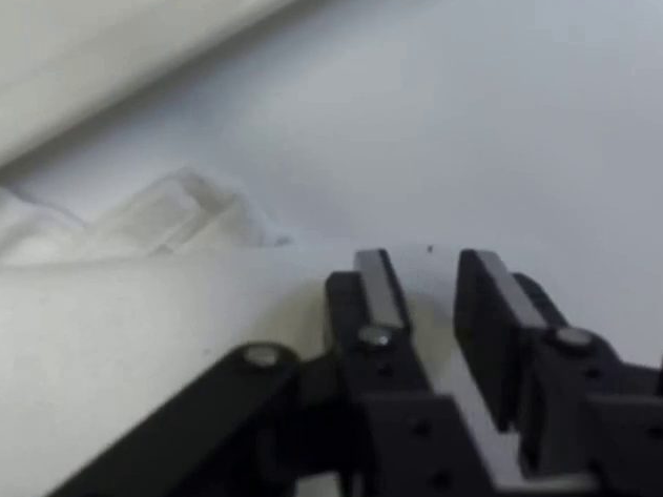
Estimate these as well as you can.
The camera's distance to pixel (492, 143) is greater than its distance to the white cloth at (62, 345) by 0.045 metres.
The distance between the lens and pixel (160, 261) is 0.181 metres.
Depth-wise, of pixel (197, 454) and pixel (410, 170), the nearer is pixel (197, 454).
